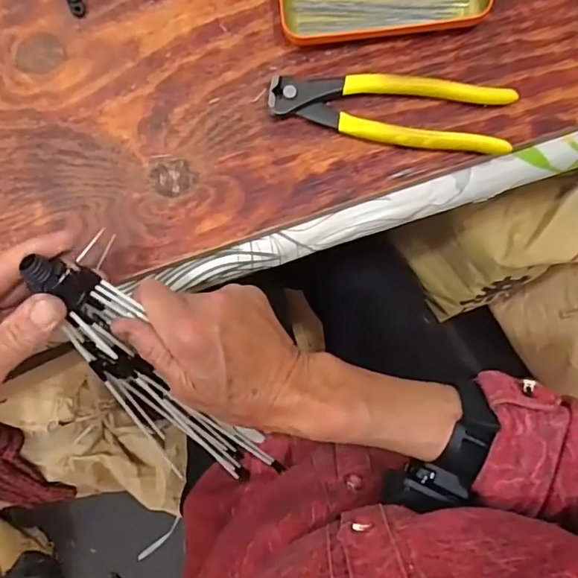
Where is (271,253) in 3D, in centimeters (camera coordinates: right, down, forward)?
(-1.3, -2.6, 38.9)

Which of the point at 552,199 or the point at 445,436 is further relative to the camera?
the point at 552,199

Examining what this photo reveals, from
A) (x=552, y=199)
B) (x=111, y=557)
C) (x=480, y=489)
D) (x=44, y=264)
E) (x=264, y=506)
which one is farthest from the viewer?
(x=111, y=557)

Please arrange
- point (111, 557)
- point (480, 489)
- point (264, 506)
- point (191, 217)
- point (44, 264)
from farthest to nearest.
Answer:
point (111, 557)
point (264, 506)
point (191, 217)
point (480, 489)
point (44, 264)

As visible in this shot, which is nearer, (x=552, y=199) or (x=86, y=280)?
(x=86, y=280)

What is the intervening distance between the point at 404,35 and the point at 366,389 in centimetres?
25.4

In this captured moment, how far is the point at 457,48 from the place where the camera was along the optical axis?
0.383 meters

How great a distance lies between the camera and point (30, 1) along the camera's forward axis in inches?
15.83

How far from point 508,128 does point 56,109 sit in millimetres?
324

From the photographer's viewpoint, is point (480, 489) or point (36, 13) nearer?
point (480, 489)

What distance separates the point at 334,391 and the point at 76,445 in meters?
0.601

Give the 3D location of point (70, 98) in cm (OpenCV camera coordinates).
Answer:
(-16.0, -13.9, 39.1)

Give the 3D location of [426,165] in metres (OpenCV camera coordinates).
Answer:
(0.096, -0.086, 0.373)

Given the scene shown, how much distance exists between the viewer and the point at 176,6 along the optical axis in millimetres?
396

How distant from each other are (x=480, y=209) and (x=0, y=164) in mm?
443

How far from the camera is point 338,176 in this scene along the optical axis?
372 mm

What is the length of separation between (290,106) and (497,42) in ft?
0.518

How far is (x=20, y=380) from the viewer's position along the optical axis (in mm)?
629

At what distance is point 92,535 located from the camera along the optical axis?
108.0 centimetres

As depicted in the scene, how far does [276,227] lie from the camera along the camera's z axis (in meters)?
0.373

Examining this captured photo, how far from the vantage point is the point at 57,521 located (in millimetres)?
1097

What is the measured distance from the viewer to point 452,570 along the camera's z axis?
242mm

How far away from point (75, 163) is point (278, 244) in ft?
0.514
